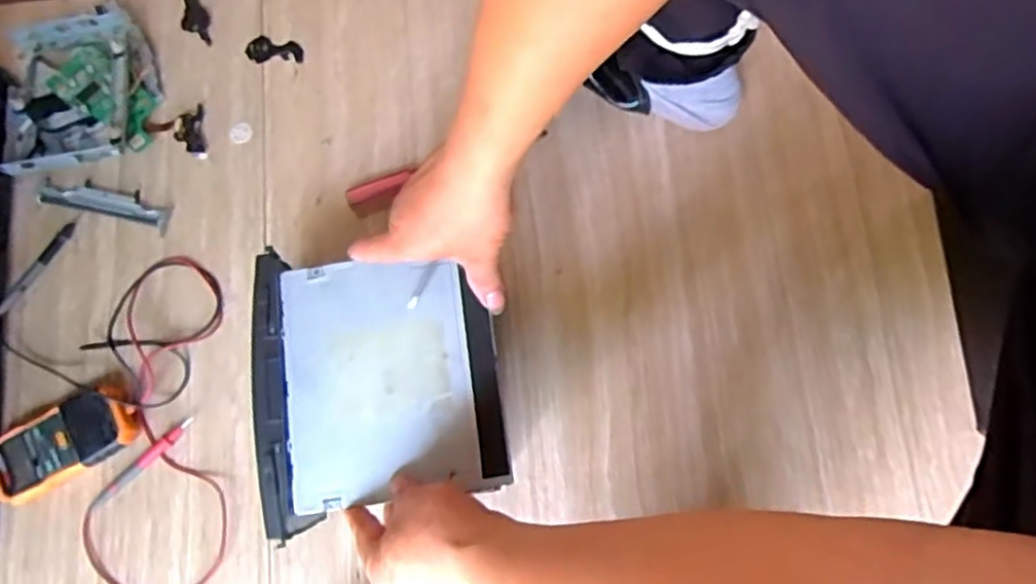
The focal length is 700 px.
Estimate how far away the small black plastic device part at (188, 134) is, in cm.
67.3
